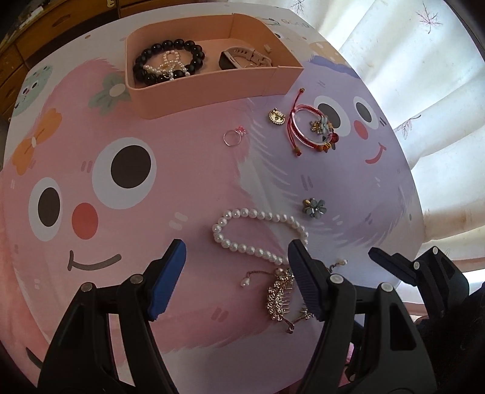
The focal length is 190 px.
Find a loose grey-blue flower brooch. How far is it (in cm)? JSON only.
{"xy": [314, 207], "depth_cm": 17.5}
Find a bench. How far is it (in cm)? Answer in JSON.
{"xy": [194, 170], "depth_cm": 16.2}
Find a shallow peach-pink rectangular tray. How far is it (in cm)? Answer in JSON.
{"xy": [212, 91], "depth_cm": 16.1}
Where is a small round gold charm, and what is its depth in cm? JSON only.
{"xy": [276, 116], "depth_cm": 19.1}
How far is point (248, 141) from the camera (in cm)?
18.0
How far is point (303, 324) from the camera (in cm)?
15.1
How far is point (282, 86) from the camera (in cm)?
18.8
